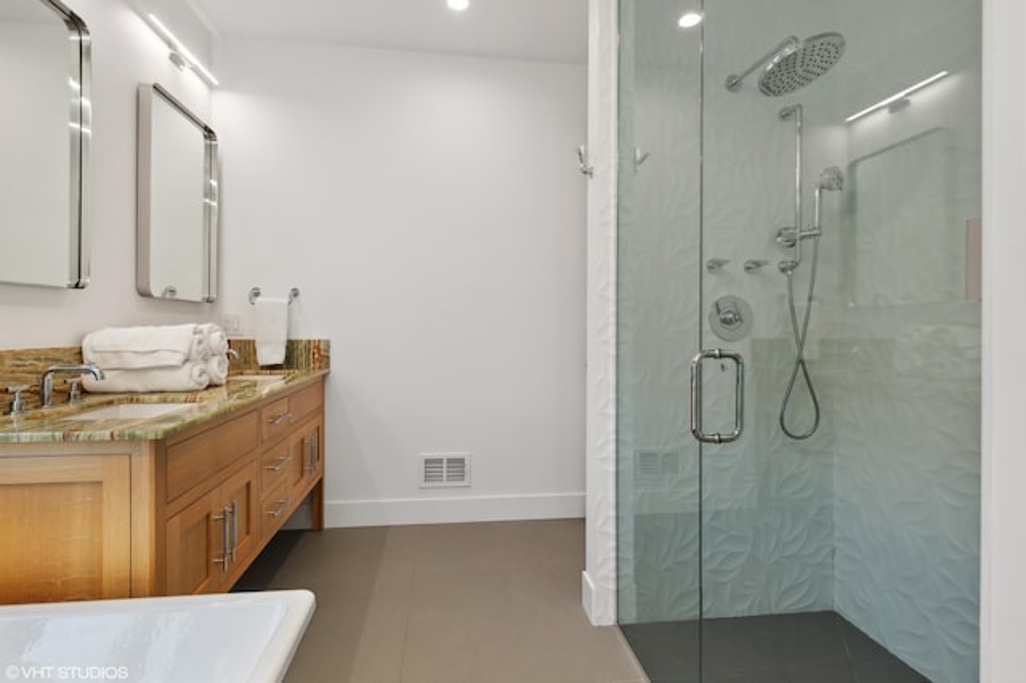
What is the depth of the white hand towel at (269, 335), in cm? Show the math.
Endpoints: (271, 296), (271, 365)
Real span ≈ 35.6 cm
Span in the image = 365 - 296 = 69 px
Focal length ≈ 500 px
Distance from the camera = focal length * real span / span in the image = 500 * 35.6 / 69 = 258.0 cm
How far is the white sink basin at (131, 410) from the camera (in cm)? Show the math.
Endpoints: (66, 419), (196, 404)
Real span ≈ 40.3 cm
Span in the image = sqrt((196 - 66)^2 + (419 - 404)^2) = 131 px
Distance from the camera = focal length * real span / span in the image = 500 * 40.3 / 131 = 153.8 cm
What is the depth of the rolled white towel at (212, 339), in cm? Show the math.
Endpoints: (210, 322), (210, 356)
Real span ≈ 13.1 cm
Span in the image = 356 - 322 = 34 px
Distance from the camera = focal length * real span / span in the image = 500 * 13.1 / 34 = 192.6 cm
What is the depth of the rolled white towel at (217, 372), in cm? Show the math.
Endpoints: (217, 355), (217, 386)
Real span ≈ 11.8 cm
Span in the image = 386 - 355 = 31 px
Distance from the camera = focal length * real span / span in the image = 500 * 11.8 / 31 = 190.3 cm
